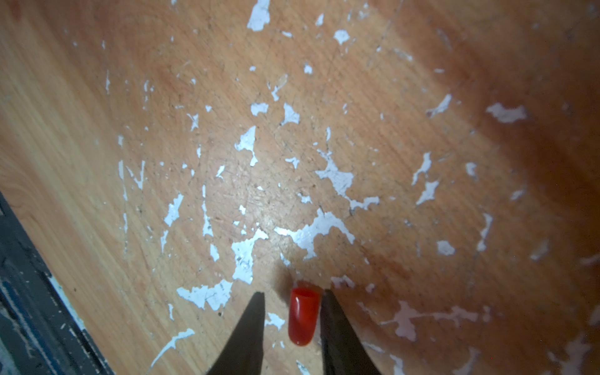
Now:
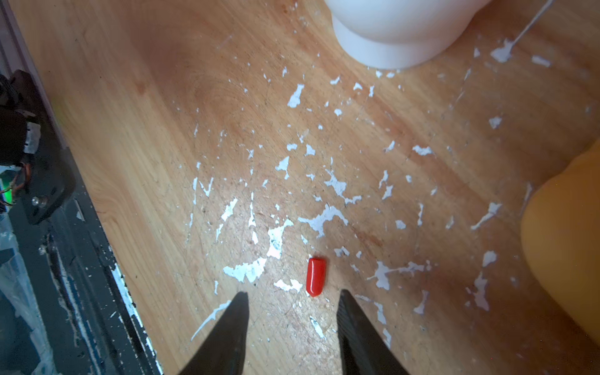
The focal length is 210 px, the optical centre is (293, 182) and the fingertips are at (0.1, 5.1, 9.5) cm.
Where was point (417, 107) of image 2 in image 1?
[511, 15]
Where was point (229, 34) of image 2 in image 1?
out of view
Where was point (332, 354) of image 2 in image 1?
out of view
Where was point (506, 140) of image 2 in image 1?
out of view
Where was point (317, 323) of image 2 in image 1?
[307, 370]
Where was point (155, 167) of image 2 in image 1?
[64, 143]
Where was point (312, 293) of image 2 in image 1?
[298, 342]
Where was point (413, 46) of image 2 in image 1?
out of view
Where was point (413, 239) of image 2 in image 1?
[466, 272]
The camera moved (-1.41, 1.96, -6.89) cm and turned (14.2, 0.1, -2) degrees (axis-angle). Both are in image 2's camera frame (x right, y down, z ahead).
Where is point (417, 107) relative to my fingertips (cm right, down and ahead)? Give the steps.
Match in image 1: (511, 15)
Lens distortion: small
With the camera's turn undone = (511, 15) rotated by (-14.2, -0.1, 2) degrees = (484, 94)
Disparity in x = 484 − 417 = 67 px
Pixels from centre = 484 − 293 = 191 px
Depth = (focal length × move right − pixels from centre × move ahead) ÷ disparity = (210 × (-1.41) − 191 × (-6.89)) ÷ 67 = (-296.1 − (-1315.99)) ÷ 67 = 1019.89 ÷ 67 = 15.2 cm
Right of the camera ≈ 9.0 cm
Down from the camera ≈ -5.1 cm
From the fingertips = (right, down, depth) − fingertips = (9.0, -5.1, 15.2) − (0.1, 5.1, 9.5) = (8.9, -10.2, 5.7) cm
Between the fingers? no
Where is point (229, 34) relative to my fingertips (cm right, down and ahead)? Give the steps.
Match in image 1: out of view, so can't triangulate
Estimated depth ≈ 20.2 cm
Right of the camera ≈ -6.1 cm
Down from the camera ≈ -13.3 cm
From the fingertips = (right, down, depth) − fingertips = (-6.1, -13.3, 20.2) − (0.1, 5.1, 9.5) = (-6.2, -18.4, 10.7) cm
Between the fingers? no
